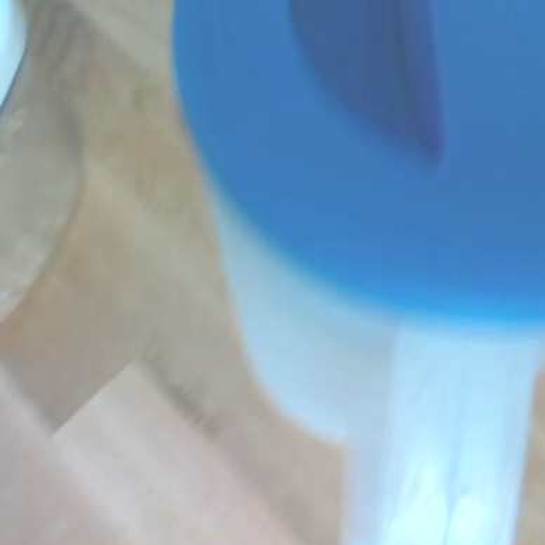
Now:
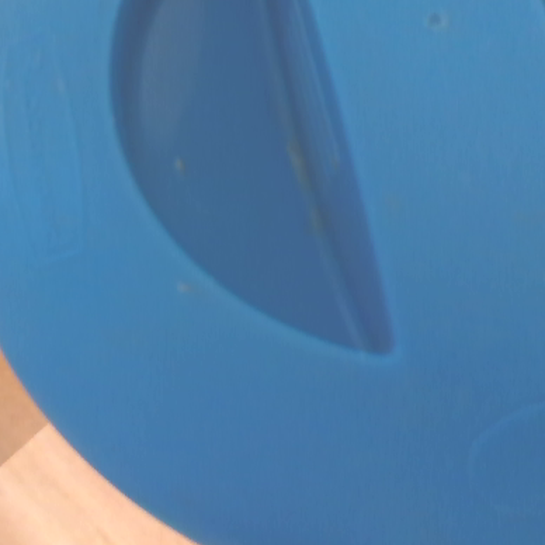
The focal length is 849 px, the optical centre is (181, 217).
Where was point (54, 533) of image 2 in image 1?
[109, 492]
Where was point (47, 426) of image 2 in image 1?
[102, 393]
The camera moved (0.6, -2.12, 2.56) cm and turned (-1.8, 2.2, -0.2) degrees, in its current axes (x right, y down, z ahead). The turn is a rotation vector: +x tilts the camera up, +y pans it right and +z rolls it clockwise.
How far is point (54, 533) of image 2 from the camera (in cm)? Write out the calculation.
In image 1: (109, 492)
Lens distortion: small
With the camera's turn undone = (109, 492) rotated by (1.8, -2.2, 0.2) degrees = (76, 464)
Disparity in y = 464 - 533 = -69 px
Pixels from centre = 464 - 217 = 247 px
Depth = (focal length · move down - pixels from centre · move ahead) / disparity = (849 · (-2.12) - 247 · 2.56) / (-69) = (-1799.88 - 632.32) / (-69) = -2432.2 / (-69) = 35.2 cm
